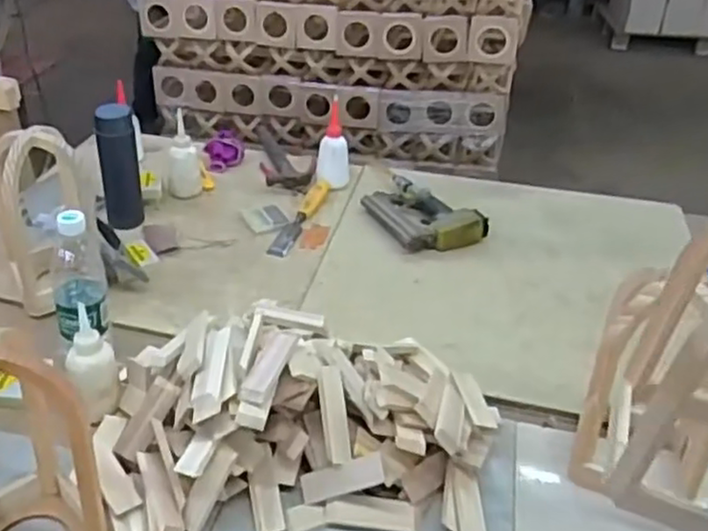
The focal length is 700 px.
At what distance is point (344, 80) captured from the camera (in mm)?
2124

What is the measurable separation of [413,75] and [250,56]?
0.51 metres

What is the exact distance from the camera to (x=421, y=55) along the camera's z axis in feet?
6.67

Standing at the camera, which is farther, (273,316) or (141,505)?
(273,316)

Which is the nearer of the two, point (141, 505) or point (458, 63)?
point (141, 505)

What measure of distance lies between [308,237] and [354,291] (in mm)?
163

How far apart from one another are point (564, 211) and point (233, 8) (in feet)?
4.03

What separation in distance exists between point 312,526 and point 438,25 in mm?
1593

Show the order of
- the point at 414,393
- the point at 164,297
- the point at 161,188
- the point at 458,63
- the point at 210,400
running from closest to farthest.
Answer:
the point at 210,400, the point at 414,393, the point at 164,297, the point at 161,188, the point at 458,63

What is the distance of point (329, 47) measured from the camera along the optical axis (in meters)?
2.08

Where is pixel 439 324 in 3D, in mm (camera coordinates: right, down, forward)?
(124, 85, 1040)

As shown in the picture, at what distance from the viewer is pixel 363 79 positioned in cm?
210.2

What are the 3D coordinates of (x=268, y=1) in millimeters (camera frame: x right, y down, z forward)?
(-255, -793, 2038)

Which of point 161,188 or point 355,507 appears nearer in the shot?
point 355,507

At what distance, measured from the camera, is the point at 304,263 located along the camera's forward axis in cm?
114.1

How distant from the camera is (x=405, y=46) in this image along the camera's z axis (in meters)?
2.03

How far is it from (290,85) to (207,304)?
4.160 feet

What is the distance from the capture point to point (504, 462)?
83.5 centimetres

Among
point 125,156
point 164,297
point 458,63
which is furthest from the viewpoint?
point 458,63

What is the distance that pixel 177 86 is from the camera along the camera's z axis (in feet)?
7.25

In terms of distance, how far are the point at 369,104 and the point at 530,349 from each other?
1292 millimetres

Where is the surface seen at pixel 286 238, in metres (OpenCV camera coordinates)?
(-0.117, -0.047, 1.196)

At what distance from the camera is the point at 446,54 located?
6.669ft
